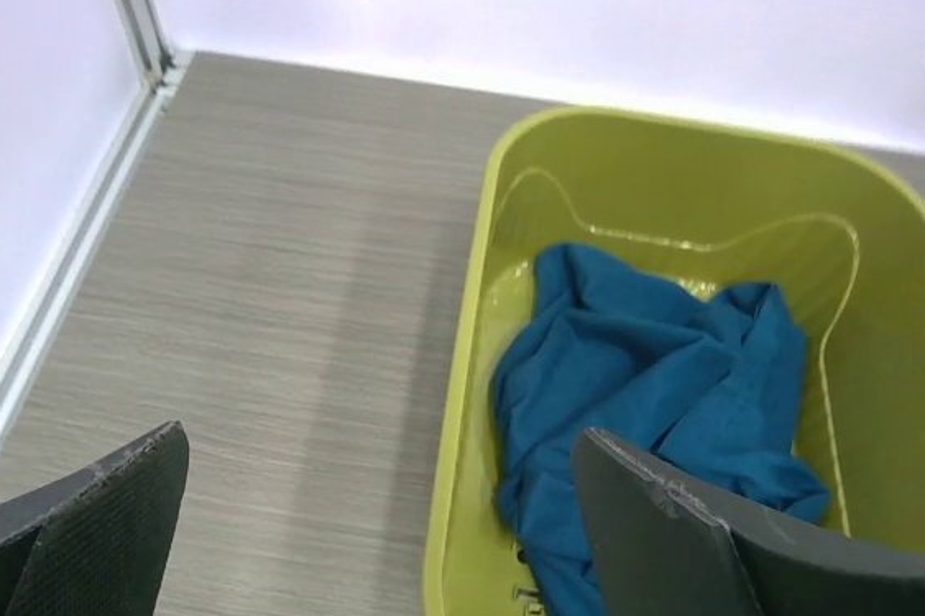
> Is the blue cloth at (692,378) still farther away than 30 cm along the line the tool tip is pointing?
no
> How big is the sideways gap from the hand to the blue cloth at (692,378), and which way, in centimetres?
19.6 cm right
